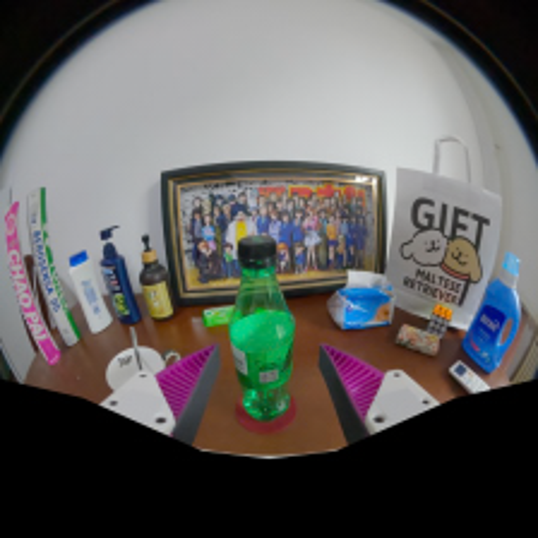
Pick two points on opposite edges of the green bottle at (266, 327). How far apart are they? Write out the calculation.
Real size ≈ 5.8 cm
Endpoints: (229, 327), (294, 327)
Size in the image = 294 − 229 = 65 px
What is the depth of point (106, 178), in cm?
44.7
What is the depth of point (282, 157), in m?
0.520
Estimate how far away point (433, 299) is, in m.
0.393
